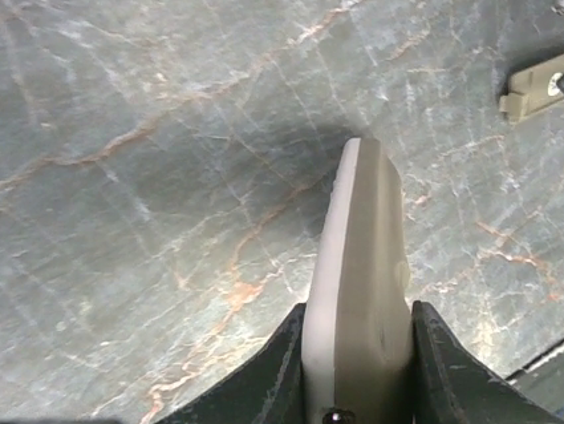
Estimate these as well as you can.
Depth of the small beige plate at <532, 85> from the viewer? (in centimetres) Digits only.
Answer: 24.7
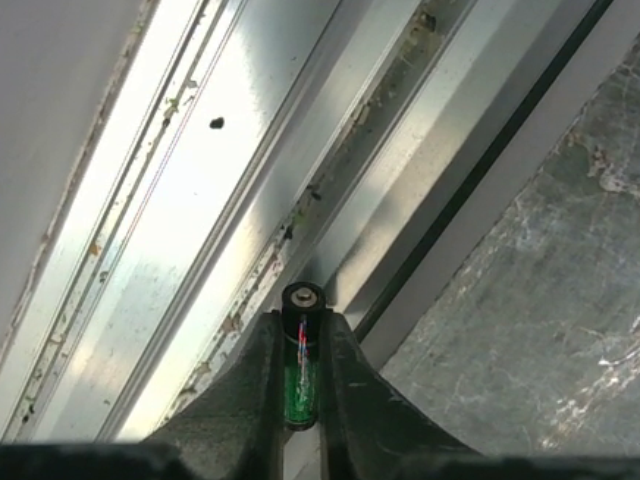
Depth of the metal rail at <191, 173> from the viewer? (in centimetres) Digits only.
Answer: 16.2
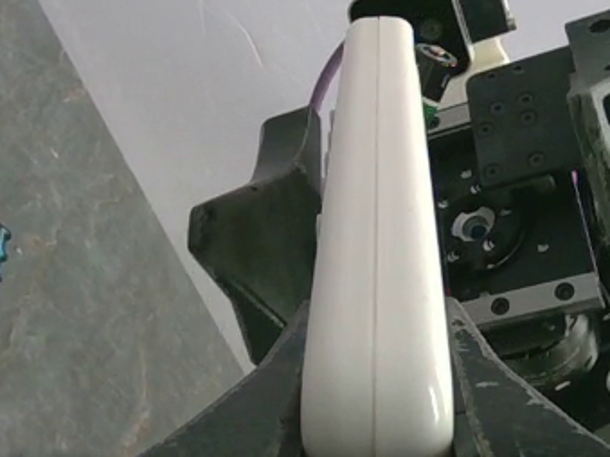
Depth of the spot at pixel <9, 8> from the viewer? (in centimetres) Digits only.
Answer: 72.0
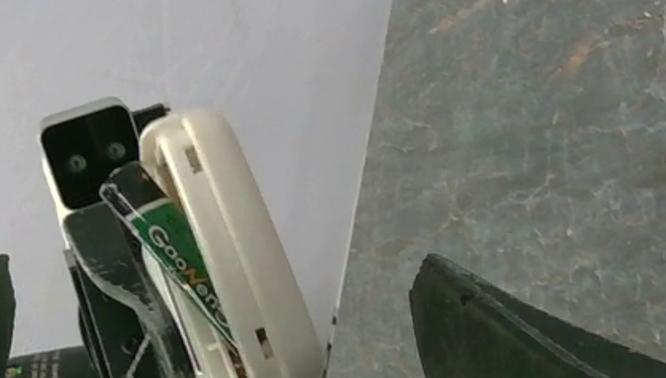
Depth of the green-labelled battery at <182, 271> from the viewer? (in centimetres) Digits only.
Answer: 12.8
